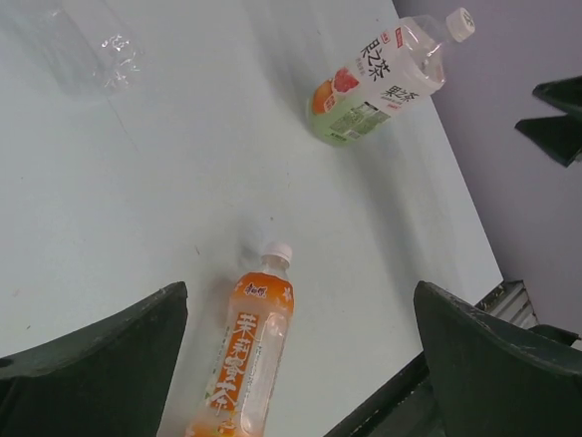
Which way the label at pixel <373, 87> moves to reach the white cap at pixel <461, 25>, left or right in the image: right.
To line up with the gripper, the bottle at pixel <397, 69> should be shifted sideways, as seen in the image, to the left.
